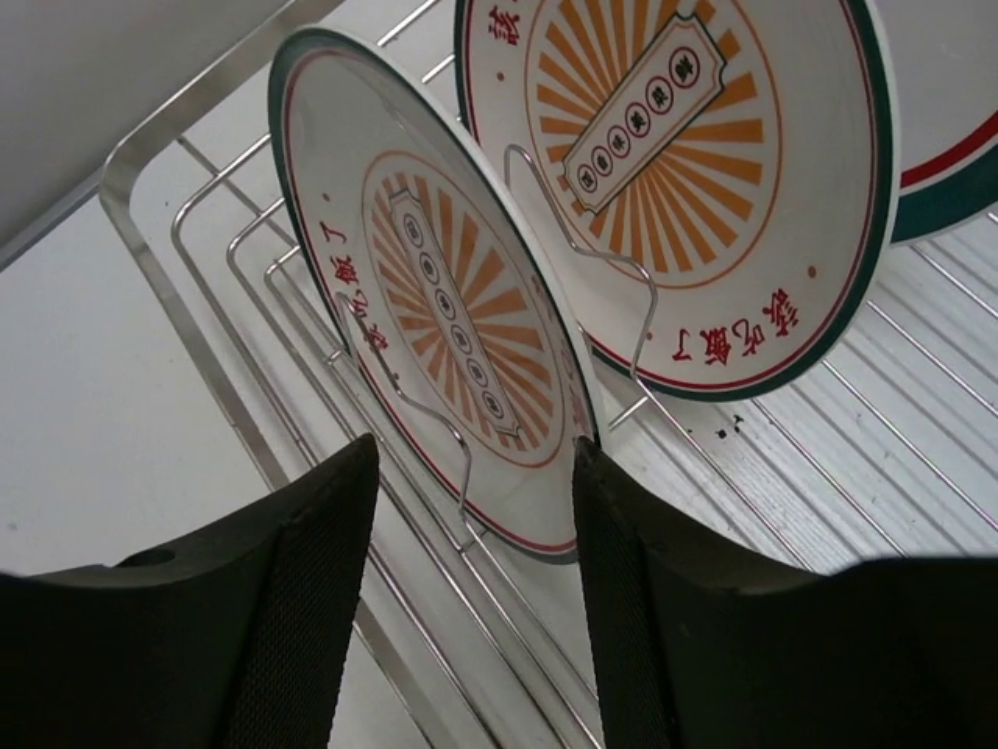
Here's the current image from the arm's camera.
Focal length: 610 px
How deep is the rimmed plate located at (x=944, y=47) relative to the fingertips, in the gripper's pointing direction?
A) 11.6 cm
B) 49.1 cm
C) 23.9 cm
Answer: A)
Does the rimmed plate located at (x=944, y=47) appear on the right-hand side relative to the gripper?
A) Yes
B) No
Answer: A)
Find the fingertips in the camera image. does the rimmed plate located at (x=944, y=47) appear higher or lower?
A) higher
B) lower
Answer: A)
